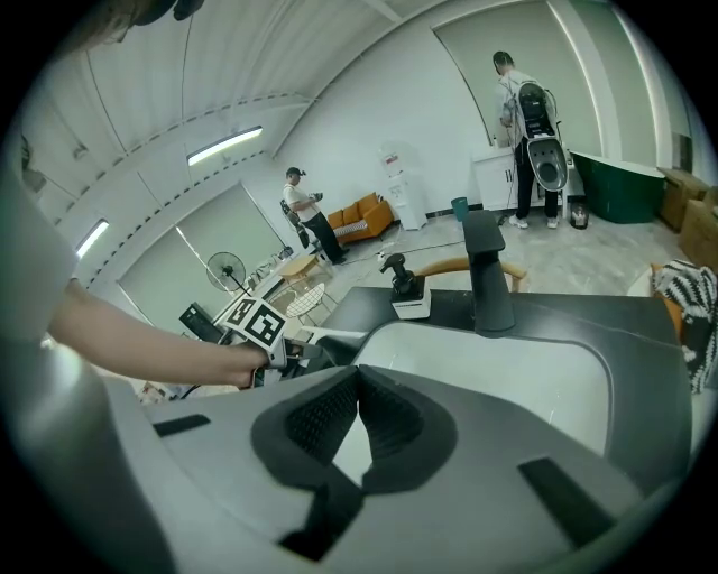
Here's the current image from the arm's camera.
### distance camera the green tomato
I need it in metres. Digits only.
Not in frame.

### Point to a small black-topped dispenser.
(x=406, y=289)

